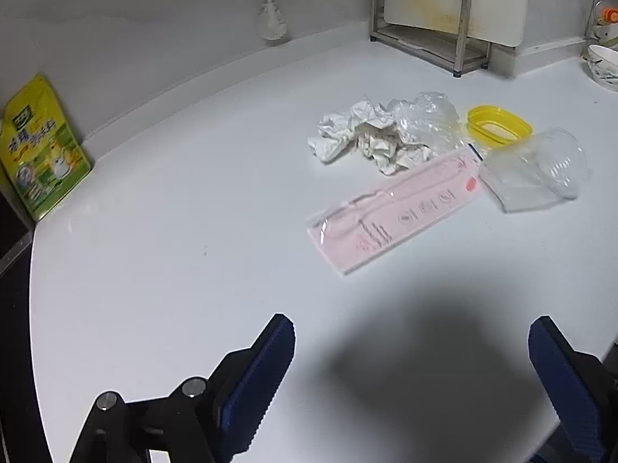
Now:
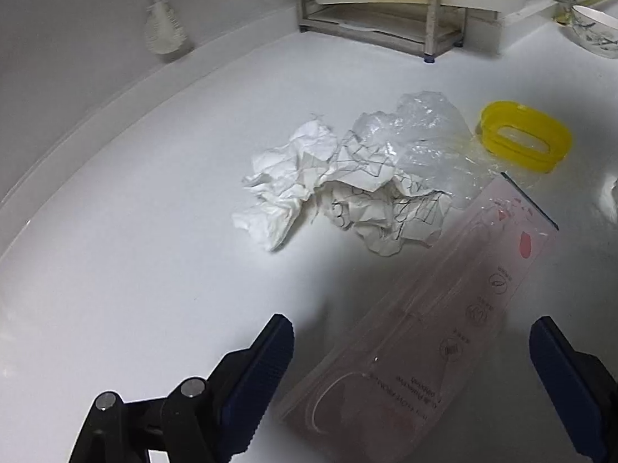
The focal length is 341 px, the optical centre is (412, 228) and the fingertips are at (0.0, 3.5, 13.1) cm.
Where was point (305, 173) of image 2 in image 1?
[352, 123]
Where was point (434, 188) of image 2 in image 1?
[422, 142]
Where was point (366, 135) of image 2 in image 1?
[391, 111]
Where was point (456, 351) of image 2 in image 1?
[407, 219]
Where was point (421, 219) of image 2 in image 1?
[410, 157]
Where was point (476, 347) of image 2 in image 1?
[421, 222]
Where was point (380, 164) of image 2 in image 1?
[389, 118]
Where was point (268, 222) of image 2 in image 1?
[326, 145]
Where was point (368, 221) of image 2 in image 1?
[379, 150]
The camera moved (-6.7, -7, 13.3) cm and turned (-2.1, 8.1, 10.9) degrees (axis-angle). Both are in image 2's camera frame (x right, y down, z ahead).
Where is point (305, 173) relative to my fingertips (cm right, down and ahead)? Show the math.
In image 1: (352, 123)
Lens distortion: too large to triangulate
Estimated depth ≈ 17.4 cm
Right of the camera ≈ -5.7 cm
Down from the camera ≈ -3.0 cm
Offset = (right, down, depth) − fingertips = (-5.7, -3.0, 17.4) − (0.0, 3.5, 13.1) = (-5.7, -6.5, 4.3) cm
Between the fingers? no
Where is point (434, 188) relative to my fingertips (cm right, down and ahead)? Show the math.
In image 1: (422, 142)
Lens distortion: small
With the camera's turn undone = (422, 142) rotated by (2.1, -8.1, -10.9) degrees = (356, 132)
Disparity in x = 356 − 434 = -78 px
Pixels from centre = 356 − 412 = -56 px
Depth = (focal length × move right − pixels from centre × move ahead) ÷ disparity = (341 × (-6.7) − (-56) × 13.3) ÷ (-78) = (-2284.7 − (-744.8)) ÷ (-78) = -1539.9 ÷ (-78) = 19.7 cm
Right of the camera = (x − centre x) × depth ÷ focal length = (434 − 412) × 19.7 ÷ 341 = 1.3 cm
Down from the camera = (y − centre y) × depth ÷ focal length = (188 − 228) × 19.7 ÷ 341 = -2.3 cm
Offset = (right, down, depth) − fingertips = (1.3, -2.3, 19.7) − (0.0, 3.5, 13.1) = (1.3, -5.8, 6.6) cm
Between the fingers? no
